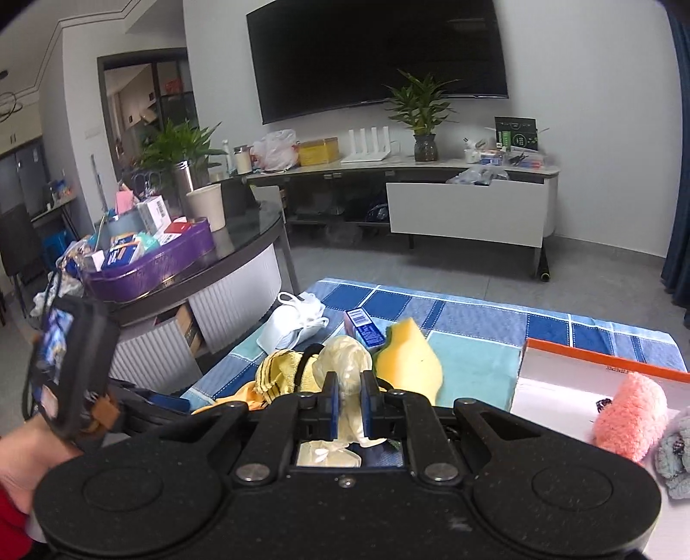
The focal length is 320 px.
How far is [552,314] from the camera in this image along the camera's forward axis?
1.199ft

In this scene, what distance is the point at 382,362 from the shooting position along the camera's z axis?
0.250 metres

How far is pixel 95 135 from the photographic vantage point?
190.5 centimetres

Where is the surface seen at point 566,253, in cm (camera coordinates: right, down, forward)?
(108.3, -24.3, 130.9)

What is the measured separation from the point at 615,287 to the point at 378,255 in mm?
1131

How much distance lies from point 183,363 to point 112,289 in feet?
0.638

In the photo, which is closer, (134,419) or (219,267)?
(134,419)

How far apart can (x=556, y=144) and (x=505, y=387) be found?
1.375 meters

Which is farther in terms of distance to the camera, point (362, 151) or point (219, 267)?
point (362, 151)

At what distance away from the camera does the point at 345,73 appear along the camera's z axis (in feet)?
4.269

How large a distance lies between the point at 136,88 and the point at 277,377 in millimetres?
4402

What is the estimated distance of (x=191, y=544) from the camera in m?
0.035

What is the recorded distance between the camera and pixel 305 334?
38.1 cm

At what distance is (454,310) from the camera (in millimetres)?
414

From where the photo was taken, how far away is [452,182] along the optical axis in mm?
1074

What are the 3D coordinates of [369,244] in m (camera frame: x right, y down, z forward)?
(0.115, -0.297, 1.650)

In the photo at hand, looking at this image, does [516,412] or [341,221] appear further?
[341,221]
